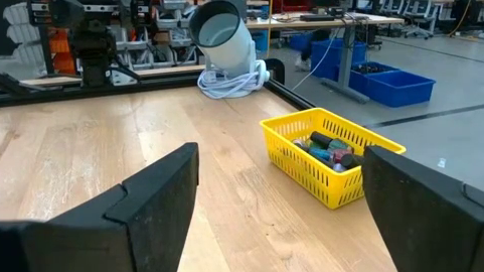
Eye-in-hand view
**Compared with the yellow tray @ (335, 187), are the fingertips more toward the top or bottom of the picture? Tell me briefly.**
The fingertips are closer to the top edge than the yellow tray @ (335, 187).

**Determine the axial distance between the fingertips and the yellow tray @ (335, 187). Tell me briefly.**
19.3 cm forward.

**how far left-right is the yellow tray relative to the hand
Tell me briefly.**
Estimate: 8.3 cm right.

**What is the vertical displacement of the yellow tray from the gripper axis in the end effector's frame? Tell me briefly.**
Offset is 15.1 cm down.

